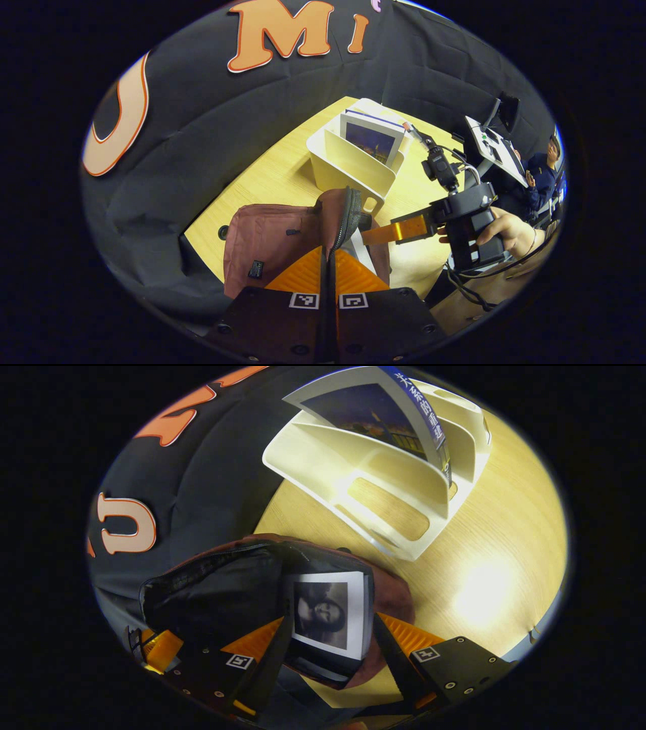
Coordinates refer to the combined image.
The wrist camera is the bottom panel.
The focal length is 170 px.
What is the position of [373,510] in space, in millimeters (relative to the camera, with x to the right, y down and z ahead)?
(91, -85, 275)

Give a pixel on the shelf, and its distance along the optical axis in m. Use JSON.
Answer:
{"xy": [383, 503], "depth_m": 0.264}

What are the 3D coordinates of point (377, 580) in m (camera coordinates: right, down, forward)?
(0.073, 0.043, 0.208)

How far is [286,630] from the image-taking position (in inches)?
4.98

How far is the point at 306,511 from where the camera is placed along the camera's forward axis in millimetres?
381

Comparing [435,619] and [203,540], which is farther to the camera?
[203,540]

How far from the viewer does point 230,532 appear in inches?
18.57

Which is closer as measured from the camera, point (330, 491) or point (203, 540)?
point (330, 491)

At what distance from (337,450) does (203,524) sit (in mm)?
433

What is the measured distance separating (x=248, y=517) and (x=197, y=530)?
178 millimetres

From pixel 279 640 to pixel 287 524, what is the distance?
1.178ft

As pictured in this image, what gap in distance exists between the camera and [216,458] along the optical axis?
0.853ft

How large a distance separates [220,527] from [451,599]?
61.1 centimetres

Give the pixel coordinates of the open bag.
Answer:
[222,588]

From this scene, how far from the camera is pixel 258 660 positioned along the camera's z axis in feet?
0.235

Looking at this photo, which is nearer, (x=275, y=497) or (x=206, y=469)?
(x=206, y=469)

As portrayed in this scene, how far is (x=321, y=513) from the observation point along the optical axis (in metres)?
0.349

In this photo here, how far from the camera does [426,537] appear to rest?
0.711 feet

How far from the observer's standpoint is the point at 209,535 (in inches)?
16.83
